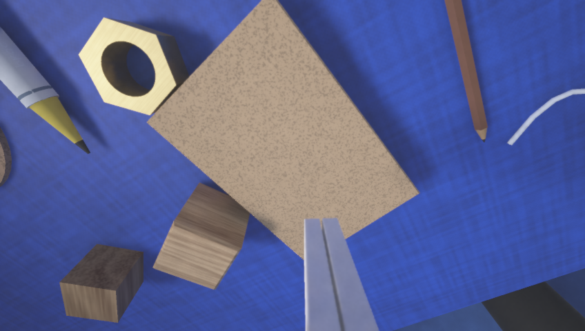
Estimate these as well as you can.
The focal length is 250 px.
depth at the nut located at (115, 71) ... 5.0 inches
3D dist the marker located at (34, 89) to the box located at (282, 132) ... 5.1 inches
estimated 3D distance, the pencil located at (467, 65) to the nut located at (115, 71) ... 7.2 inches
depth at the box located at (282, 132) ... 5.2 inches
range to the pencil located at (467, 65) ... 5.2 inches
